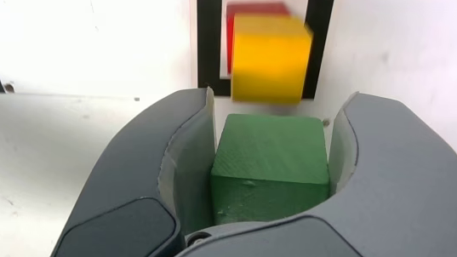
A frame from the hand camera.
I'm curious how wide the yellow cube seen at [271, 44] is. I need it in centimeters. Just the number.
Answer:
4.0
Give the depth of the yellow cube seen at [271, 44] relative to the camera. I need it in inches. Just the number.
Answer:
6.8
